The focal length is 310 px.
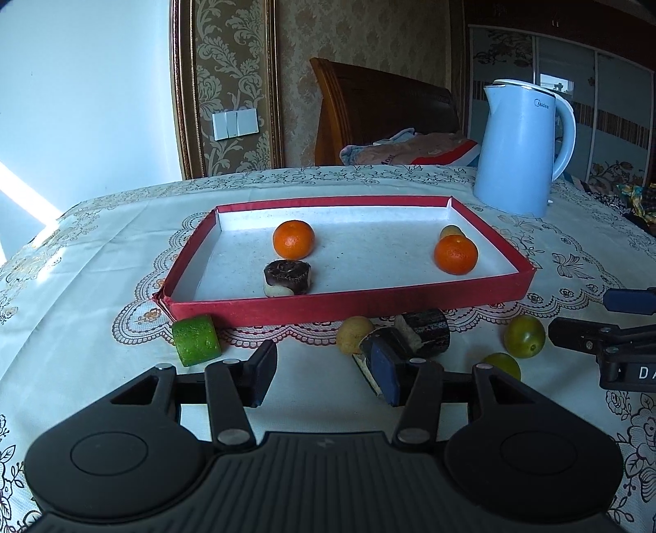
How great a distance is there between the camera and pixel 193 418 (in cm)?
15.5

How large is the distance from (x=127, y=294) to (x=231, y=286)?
114 mm

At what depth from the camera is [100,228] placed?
425 mm

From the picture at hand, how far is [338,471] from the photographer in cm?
5.0

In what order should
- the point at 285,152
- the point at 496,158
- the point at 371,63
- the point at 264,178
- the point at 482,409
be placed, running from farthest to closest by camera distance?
the point at 371,63 > the point at 285,152 > the point at 264,178 > the point at 496,158 > the point at 482,409

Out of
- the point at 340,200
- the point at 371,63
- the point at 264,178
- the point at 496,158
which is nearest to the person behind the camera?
the point at 340,200

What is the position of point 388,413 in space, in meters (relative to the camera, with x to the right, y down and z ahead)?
(0.039, 0.083, 0.165)

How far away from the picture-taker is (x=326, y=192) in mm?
496

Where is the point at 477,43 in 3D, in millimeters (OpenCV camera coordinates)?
(1805, -2687, 2485)

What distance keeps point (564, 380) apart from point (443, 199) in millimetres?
283

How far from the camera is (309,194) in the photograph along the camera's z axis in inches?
19.36

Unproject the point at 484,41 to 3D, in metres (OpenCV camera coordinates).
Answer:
(1.877, -2.690, 2.414)

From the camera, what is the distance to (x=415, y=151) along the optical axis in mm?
1255

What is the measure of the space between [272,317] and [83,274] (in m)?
0.277

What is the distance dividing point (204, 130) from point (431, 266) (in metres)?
0.828

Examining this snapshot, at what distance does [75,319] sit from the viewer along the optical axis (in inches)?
9.08

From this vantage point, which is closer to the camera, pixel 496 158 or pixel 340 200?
pixel 340 200

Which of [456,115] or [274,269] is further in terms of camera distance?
[456,115]

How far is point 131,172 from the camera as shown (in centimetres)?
74.4

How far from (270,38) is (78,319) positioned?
1072 mm

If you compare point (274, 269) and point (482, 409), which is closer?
point (482, 409)

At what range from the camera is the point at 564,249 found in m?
0.332

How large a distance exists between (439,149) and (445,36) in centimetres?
167.1
